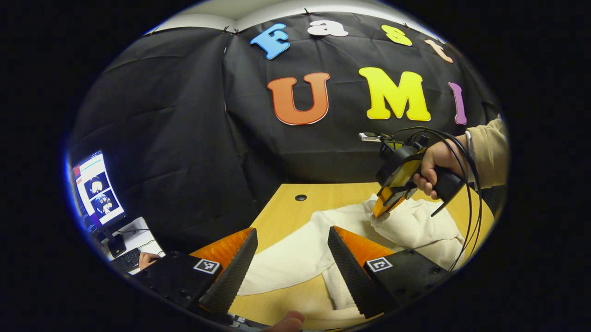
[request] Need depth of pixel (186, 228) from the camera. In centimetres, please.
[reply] 61.8cm
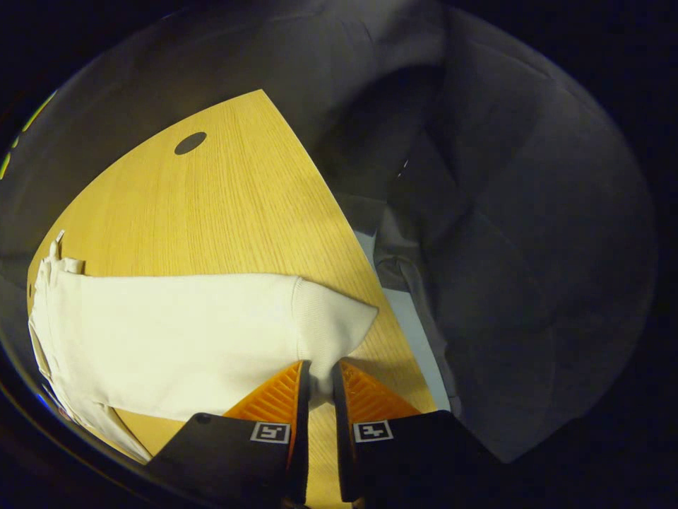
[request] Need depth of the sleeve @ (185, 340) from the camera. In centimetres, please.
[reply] 14.2cm
